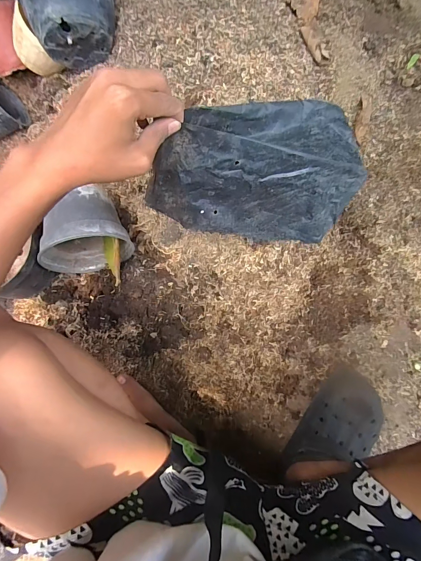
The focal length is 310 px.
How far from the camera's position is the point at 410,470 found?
1.068 ft

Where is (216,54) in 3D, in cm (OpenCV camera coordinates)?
(0.9, -31.6, 43.9)

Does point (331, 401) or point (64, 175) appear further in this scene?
point (331, 401)

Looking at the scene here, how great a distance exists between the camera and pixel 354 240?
55.3cm

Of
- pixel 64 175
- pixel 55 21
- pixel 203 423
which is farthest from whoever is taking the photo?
pixel 203 423

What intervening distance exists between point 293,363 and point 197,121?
1.368 ft

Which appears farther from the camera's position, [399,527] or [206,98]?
[206,98]

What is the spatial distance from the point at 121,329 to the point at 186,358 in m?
0.121

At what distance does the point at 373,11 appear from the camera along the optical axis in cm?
63.3

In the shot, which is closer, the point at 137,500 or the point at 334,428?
the point at 137,500

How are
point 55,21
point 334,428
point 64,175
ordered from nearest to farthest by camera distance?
point 64,175 → point 55,21 → point 334,428

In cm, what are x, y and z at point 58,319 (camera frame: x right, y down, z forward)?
(-24.5, 6.4, 50.8)

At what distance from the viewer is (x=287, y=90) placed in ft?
1.560

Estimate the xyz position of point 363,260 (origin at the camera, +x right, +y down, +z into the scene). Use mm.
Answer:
(269, -34, 551)

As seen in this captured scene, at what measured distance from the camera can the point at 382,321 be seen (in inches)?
22.28

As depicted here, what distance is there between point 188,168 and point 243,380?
365 millimetres

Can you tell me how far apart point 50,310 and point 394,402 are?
609 mm

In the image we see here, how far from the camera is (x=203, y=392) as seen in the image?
54.6 centimetres

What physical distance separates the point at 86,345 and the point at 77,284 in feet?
0.341

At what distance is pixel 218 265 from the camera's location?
504 mm

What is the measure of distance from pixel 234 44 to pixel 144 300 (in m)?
0.398

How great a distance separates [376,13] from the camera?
631 millimetres

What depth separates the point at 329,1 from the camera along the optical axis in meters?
0.613
